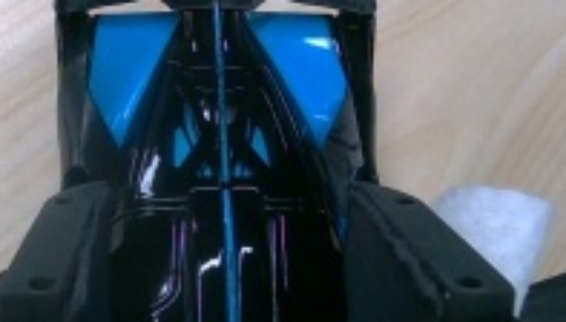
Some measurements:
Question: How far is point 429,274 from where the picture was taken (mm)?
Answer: 74 millimetres

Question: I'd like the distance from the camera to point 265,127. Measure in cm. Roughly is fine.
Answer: 11 centimetres

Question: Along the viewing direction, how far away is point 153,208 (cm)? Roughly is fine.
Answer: 10 centimetres

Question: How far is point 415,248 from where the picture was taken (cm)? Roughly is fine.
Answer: 8 centimetres

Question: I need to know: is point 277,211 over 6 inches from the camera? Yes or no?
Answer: No

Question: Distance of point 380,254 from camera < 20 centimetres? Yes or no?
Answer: Yes

